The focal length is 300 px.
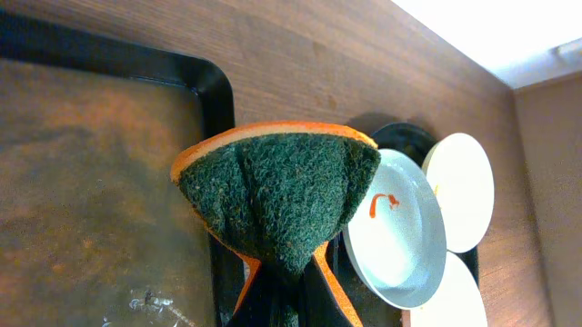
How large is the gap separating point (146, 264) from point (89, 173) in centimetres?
7.2

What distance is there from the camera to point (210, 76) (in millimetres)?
222

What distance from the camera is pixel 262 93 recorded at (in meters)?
0.295

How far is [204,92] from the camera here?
239 mm

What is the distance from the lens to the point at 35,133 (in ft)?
0.577

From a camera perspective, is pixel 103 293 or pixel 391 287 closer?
pixel 103 293

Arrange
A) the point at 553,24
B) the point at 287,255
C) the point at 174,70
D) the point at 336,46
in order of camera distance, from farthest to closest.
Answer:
the point at 553,24 > the point at 336,46 > the point at 174,70 > the point at 287,255

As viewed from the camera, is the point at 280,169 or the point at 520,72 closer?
the point at 280,169

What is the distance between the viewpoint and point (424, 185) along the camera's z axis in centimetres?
40.9

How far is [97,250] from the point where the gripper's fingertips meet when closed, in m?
0.154

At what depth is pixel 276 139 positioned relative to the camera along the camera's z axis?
7.6 centimetres

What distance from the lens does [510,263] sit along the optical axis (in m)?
0.671

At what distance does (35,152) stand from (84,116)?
34mm

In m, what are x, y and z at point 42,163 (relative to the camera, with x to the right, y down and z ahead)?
(-0.150, 0.000, 0.175)

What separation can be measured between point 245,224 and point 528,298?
92.0 cm

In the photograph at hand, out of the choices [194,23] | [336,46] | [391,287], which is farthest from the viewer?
[336,46]

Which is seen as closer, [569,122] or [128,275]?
[128,275]

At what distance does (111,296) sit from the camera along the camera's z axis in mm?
187

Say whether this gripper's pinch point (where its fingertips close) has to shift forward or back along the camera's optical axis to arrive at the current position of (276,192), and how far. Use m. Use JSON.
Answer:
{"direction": "back", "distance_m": 0.019}

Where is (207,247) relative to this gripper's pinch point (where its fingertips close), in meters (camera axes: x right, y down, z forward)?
(-0.065, 0.032, 0.137)

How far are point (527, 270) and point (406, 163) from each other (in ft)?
2.048

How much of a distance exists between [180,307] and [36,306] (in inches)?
3.24

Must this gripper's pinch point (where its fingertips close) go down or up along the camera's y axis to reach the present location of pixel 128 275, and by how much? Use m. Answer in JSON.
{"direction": "down", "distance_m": 0.041}

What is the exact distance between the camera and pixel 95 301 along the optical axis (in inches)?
7.15

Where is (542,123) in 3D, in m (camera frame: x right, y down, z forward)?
(0.770, -0.126, 0.896)

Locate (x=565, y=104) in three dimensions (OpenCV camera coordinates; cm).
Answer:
(80.7, -17.7, 86.2)

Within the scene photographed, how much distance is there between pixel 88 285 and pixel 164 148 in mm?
101
